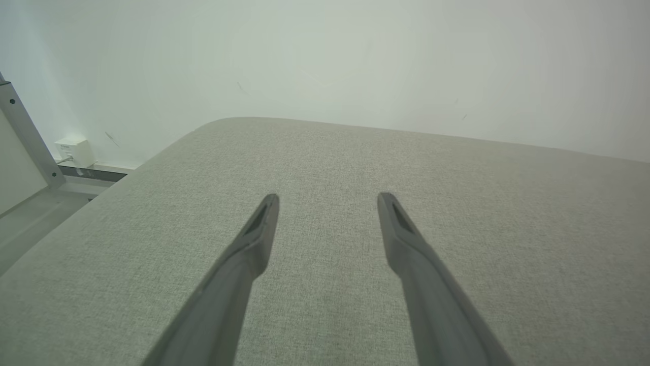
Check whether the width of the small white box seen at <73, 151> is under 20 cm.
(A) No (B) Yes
B

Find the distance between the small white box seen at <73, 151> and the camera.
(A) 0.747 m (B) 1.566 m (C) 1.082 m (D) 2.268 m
A

